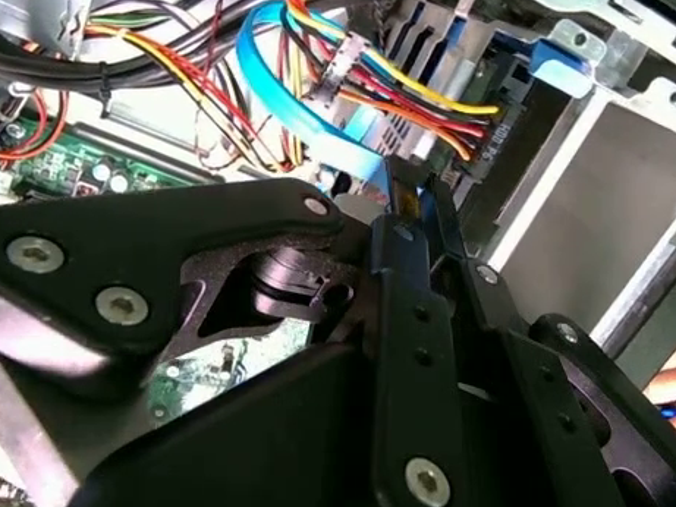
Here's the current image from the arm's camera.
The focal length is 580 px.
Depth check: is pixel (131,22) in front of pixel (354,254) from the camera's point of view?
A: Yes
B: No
B
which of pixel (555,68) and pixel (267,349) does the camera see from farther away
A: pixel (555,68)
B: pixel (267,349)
B
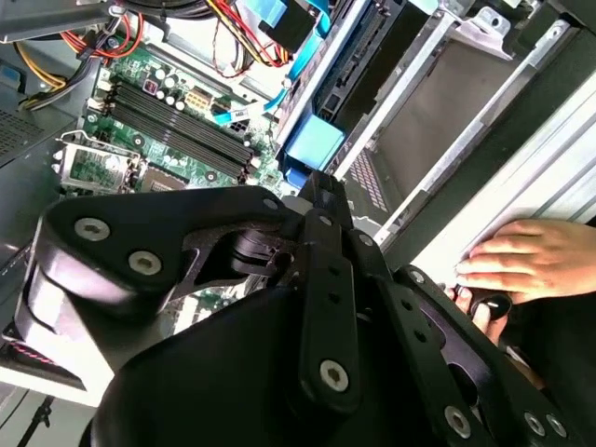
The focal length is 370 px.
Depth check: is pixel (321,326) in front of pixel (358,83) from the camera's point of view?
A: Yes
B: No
A
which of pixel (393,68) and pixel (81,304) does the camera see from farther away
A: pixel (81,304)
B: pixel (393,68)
B
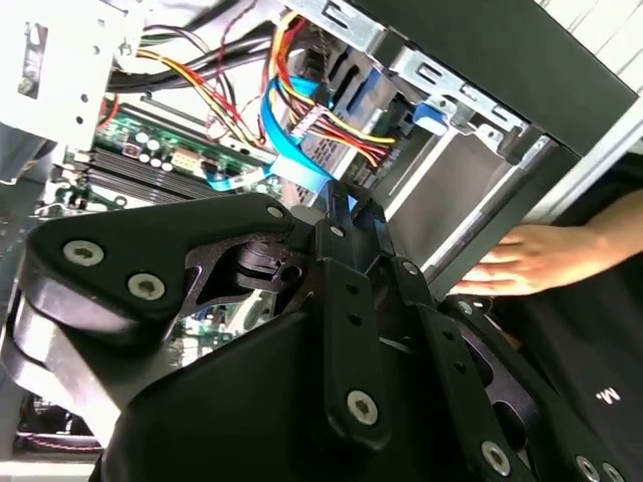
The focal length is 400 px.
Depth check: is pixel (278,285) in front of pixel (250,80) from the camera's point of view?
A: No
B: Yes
B
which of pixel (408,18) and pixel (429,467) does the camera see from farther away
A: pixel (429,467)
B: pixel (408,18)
B
